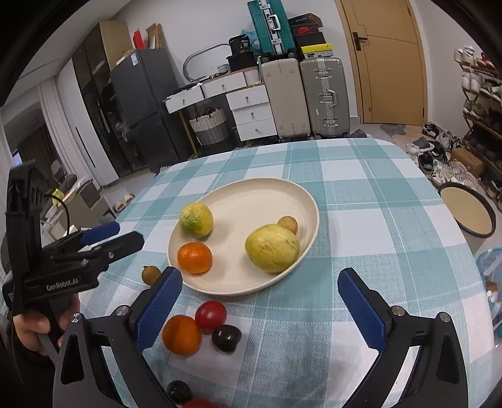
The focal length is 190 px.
1. Camera's view: is leftward or rightward the way to push the orange located at (194, 258) so it ends up touching the larger yellow fruit located at (271, 248)?
rightward
2. Imagine looking back at the camera from the far side of the scene. Would the larger yellow fruit located at (271, 248) be on your left or right compared to the orange located at (194, 258)?
left
